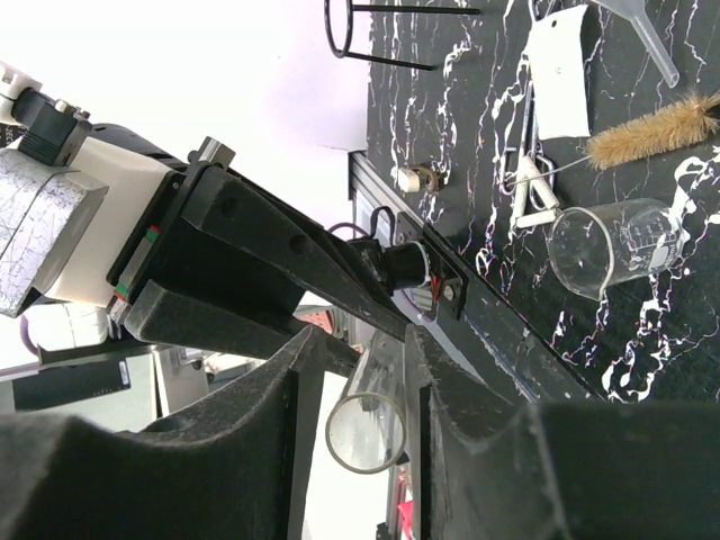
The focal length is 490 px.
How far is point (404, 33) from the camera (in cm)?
63.3
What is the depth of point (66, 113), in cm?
13.4
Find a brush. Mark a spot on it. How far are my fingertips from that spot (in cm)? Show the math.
Where the fingertips would meet: pixel (362, 332), depth ~ 14.9 cm
Brush: pixel (673, 128), depth ~ 29.2 cm
Ahead = object depth - fingertip depth = 29.2 - 14.9 = 14.3 cm
Right of the fingertips ~ 18.0 cm
Down from the fingertips ~ -10.6 cm
Straight-line distance = sqrt(ahead**2 + right**2 + down**2) = sqrt(14.3**2 + 18.0**2 + (-10.6)**2) = 25.3 cm
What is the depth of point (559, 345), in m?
0.461
